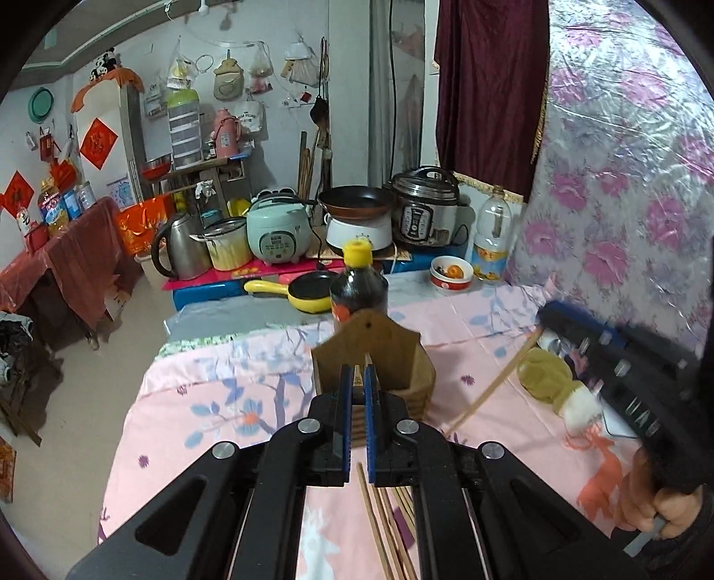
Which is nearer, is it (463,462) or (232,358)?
(463,462)

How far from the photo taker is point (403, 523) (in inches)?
10.26

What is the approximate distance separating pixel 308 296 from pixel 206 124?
6.115 feet

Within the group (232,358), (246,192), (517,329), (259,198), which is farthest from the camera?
(246,192)

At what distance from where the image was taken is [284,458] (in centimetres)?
6.6

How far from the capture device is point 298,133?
1.881m

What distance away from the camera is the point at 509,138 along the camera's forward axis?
572 millimetres

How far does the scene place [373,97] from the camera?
165.7 centimetres

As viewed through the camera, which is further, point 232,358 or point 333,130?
point 333,130

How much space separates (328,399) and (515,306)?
66.9 centimetres

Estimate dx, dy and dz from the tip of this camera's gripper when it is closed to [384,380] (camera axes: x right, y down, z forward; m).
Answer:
(0.037, 0.073, 0.242)

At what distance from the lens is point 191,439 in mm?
353

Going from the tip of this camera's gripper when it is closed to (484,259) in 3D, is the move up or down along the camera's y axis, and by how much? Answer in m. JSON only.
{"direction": "up", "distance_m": 0.159}

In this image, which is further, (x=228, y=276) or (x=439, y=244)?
(x=439, y=244)

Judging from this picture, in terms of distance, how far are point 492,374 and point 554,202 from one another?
0.453m

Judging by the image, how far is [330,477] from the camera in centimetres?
6.8

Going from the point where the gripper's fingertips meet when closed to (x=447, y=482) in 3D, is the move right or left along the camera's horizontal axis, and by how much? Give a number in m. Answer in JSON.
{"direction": "right", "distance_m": 0.023}

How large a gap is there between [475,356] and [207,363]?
1.780ft

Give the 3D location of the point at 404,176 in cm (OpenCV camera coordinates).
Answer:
(16.5, -45.3, 88.9)

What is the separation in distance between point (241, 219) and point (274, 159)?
1479 millimetres

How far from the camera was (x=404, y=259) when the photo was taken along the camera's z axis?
0.906 m

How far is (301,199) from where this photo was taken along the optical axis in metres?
0.813

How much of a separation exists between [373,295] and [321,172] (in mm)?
2026

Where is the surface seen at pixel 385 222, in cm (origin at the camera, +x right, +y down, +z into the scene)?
(8.7, -26.2, 86.0)

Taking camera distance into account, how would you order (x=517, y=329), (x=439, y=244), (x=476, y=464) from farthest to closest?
(x=439, y=244) > (x=517, y=329) > (x=476, y=464)

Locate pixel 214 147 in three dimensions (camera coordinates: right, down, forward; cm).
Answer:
(-103.0, -112.0, 154.0)

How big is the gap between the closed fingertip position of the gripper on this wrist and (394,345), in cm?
22.7
